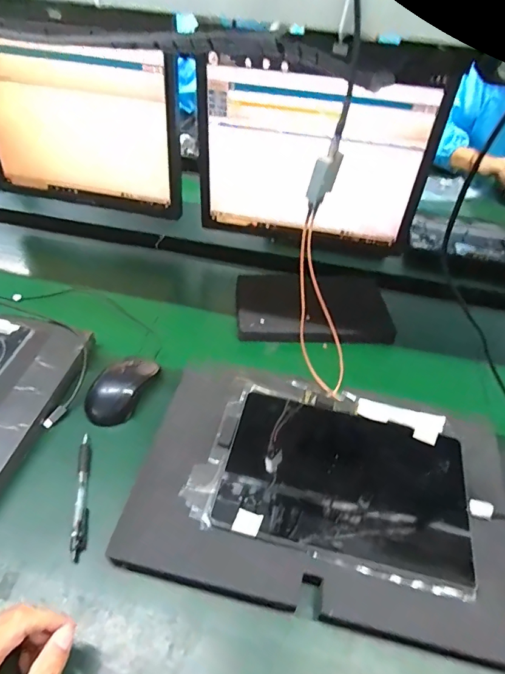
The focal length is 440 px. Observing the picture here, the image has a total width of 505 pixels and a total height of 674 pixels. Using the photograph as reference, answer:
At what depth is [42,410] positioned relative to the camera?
0.520 metres

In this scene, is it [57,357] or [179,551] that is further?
[57,357]

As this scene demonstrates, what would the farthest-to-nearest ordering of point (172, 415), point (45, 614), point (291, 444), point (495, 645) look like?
1. point (291, 444)
2. point (172, 415)
3. point (495, 645)
4. point (45, 614)

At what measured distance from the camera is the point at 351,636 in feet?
1.260

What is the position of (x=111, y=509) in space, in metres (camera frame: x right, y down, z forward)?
(-0.150, 0.184, 0.464)

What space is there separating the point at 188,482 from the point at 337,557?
0.547 ft

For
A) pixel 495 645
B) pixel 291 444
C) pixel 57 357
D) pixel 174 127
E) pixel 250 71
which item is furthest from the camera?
pixel 291 444

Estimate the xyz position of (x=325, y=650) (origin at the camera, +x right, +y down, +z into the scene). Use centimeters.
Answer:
(6.4, 27.5, 38.2)

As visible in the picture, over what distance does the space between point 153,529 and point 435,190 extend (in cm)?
102.9

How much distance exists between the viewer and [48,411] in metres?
0.528

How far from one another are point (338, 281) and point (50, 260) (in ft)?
1.959

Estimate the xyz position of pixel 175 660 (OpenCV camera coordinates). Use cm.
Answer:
(-6.6, 27.8, 37.4)

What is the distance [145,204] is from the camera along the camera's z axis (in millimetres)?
807

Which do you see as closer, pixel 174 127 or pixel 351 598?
pixel 351 598

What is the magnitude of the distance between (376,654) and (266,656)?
0.313 feet

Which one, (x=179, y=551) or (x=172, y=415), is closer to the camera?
(x=179, y=551)

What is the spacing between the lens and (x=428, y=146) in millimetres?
641

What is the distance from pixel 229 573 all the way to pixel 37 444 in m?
0.263

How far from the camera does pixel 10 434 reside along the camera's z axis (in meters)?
0.486

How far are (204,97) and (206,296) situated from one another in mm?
363

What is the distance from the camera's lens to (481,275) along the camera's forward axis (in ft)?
2.759

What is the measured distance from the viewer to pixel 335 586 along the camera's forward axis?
1.319ft

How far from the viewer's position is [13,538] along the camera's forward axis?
429mm
